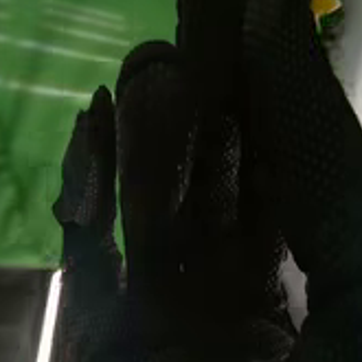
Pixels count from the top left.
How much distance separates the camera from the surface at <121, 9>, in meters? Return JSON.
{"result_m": 1.08}

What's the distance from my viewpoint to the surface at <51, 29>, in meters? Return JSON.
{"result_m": 1.02}

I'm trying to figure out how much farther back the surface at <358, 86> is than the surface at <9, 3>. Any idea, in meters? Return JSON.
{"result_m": 1.18}

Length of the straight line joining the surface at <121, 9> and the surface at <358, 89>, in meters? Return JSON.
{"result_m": 2.06}

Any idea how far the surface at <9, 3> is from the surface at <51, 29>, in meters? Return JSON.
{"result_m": 0.16}

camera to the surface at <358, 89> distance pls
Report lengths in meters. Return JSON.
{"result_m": 2.13}

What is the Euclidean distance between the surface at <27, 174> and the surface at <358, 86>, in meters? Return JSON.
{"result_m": 2.49}

